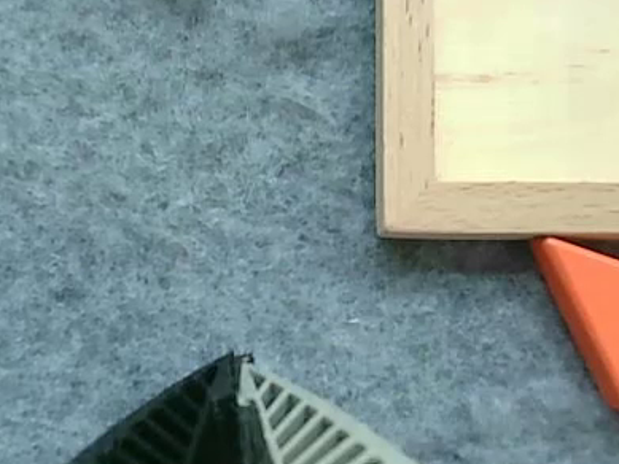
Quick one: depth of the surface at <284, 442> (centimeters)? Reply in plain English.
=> The distance between the lens and the surface at <284, 442> is 10.1 centimeters.
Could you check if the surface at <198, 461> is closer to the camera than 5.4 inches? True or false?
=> true
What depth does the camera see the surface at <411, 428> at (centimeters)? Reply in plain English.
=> The surface at <411, 428> appears at a camera distance of 13.3 centimeters.
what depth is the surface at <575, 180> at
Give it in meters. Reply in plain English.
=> In camera coordinates, the surface at <575, 180> has a depth of 0.139 meters.
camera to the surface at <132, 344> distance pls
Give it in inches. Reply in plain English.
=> The surface at <132, 344> lies at roughly 5.2 inches from the camera.
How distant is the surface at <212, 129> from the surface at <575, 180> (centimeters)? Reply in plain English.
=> The estimated distance from the surface at <212, 129> to the surface at <575, 180> is 6.9 centimeters.
